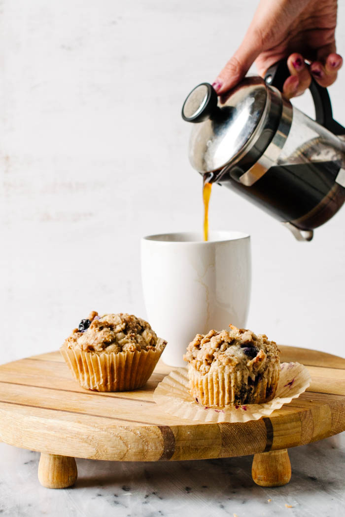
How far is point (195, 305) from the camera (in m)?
0.882
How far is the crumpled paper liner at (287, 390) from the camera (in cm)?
78.6
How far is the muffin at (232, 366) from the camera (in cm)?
78.4
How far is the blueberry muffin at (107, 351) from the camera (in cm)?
82.1
